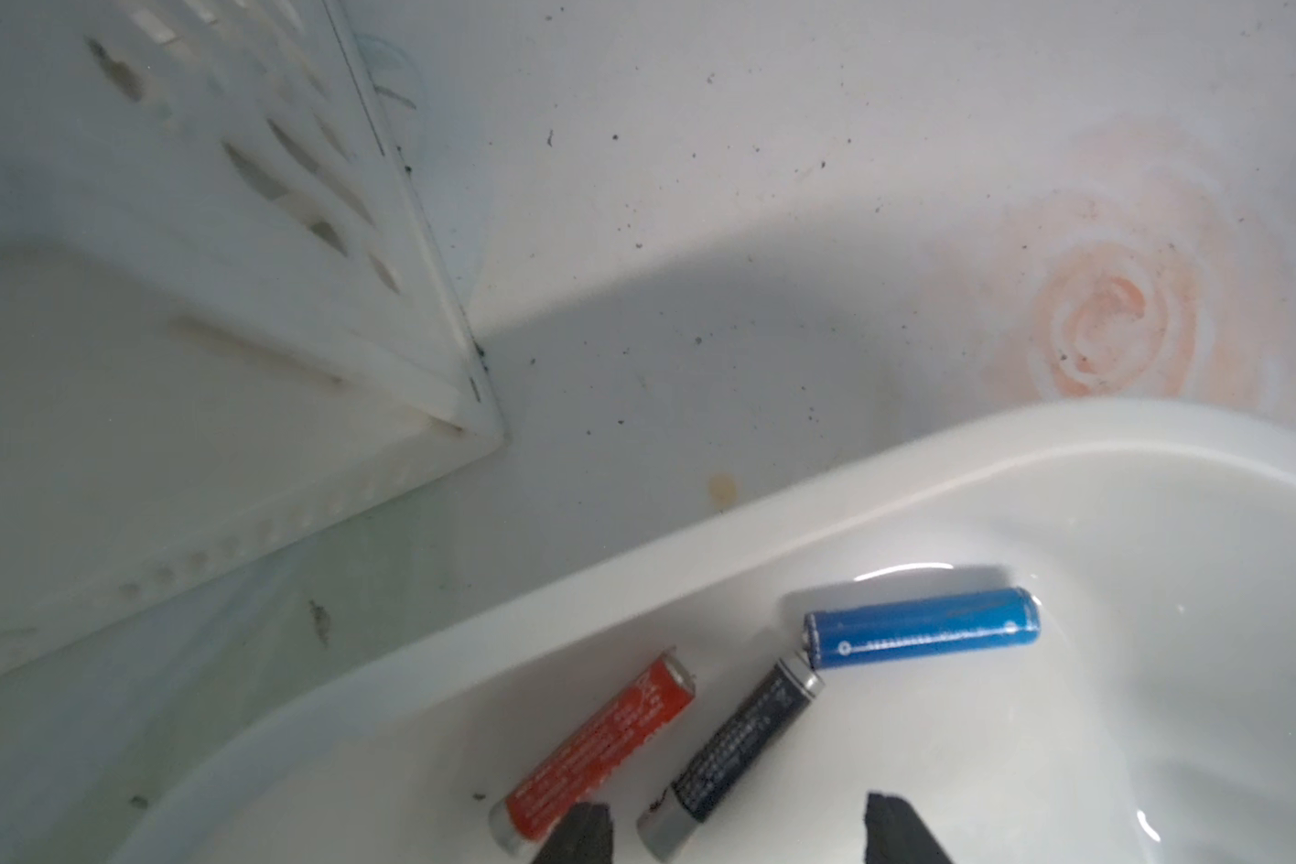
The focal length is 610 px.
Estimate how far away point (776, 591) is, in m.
0.118
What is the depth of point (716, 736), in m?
0.113
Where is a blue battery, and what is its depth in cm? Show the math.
Position in the image: (917, 629)
Opposite edges: (806, 642), (1038, 613)
Apparent size = √((1038 - 806)² + (642 - 613)²) = 234 px
Real size ≈ 4.3 cm
Distance = focal length · real size / apparent size = 610 · 4.3 / 234 = 11.2 cm
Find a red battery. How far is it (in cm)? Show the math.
Position in the image: (576, 770)
Opposite edges: (498, 840), (683, 670)
Apparent size = √((683 - 498)² + (840 - 670)²) = 251 px
Real size ≈ 4.4 cm
Distance = focal length · real size / apparent size = 610 · 4.4 / 251 = 10.7 cm
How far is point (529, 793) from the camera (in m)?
0.112
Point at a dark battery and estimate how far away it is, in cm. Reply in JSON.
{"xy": [789, 685], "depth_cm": 11.3}
